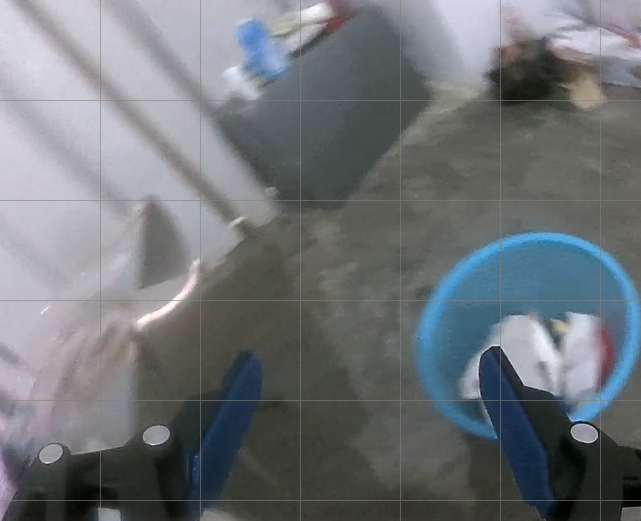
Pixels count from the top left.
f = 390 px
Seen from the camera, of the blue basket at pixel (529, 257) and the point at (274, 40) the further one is the point at (274, 40).
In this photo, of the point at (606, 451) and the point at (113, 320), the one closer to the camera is the point at (606, 451).
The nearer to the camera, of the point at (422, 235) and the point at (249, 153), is the point at (422, 235).
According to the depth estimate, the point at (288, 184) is 44.4 in from the camera.
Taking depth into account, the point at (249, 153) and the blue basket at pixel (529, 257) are 35.6 in apart.
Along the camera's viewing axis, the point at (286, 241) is 46.1 in out.
